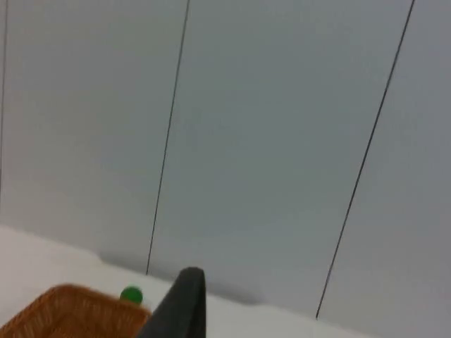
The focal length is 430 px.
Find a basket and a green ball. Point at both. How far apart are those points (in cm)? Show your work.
Basket: pixel (71, 311), depth ~ 79.0 cm
Green ball: pixel (132, 293), depth ~ 85.7 cm
Difference across the image ~ 9.7 cm
Depth difference = 85.7 - 79.0 = 6.7 cm
Straight-line distance = sqrt(difference across the image**2 + depth difference**2) = sqrt(9.7**2 + 6.7**2) = 11.8 cm
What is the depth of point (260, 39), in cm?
81.9
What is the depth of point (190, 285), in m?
0.101
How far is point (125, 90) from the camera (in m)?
0.913
